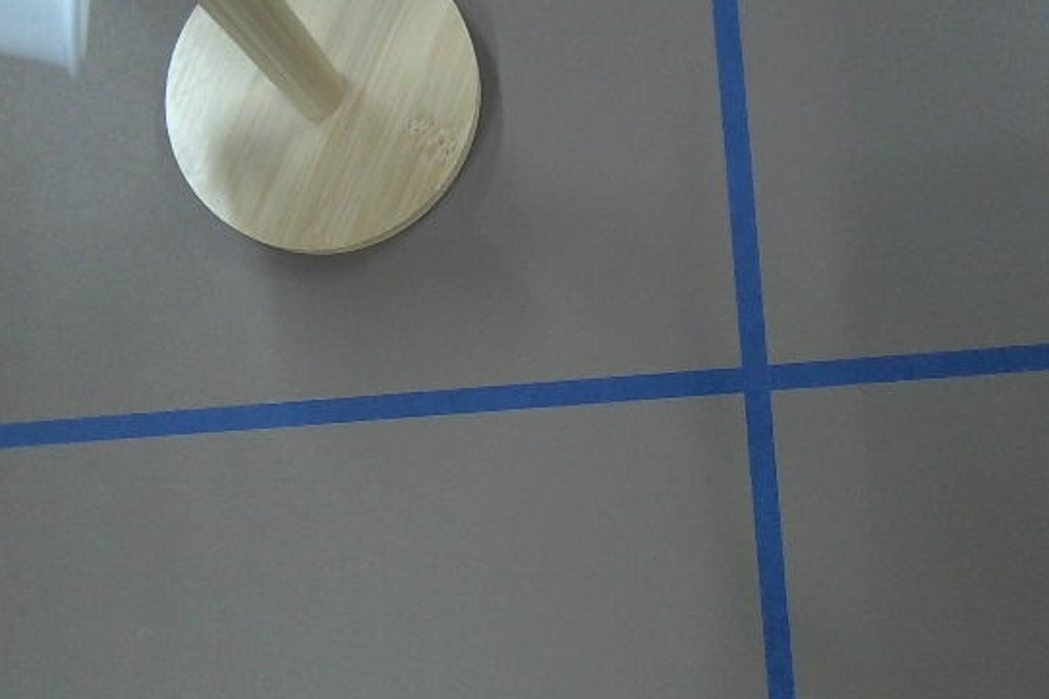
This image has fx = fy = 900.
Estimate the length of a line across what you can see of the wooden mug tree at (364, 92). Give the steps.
Physical size ~ 12.7 cm
Opposite edges: (167, 92), (480, 92)
Size in pixels = 480 - 167 = 313 px
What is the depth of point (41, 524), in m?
0.370
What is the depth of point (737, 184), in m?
0.352
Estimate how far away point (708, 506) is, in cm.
34.7
